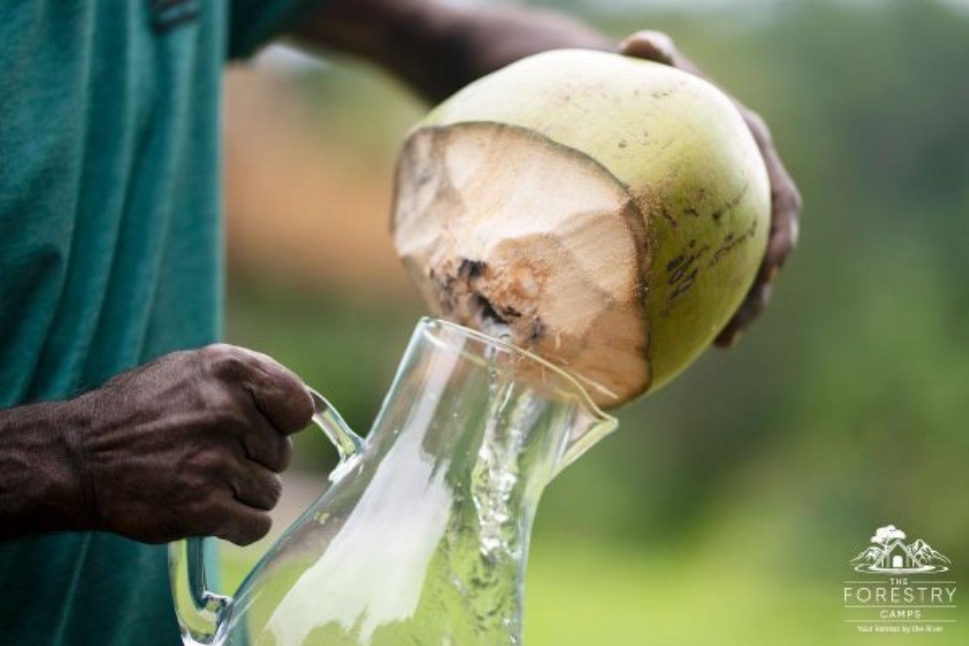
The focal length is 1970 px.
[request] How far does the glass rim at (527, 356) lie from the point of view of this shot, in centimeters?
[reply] I'd estimate 96.0 cm.
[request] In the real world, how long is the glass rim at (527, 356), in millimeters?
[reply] I make the glass rim at (527, 356) about 110 mm.
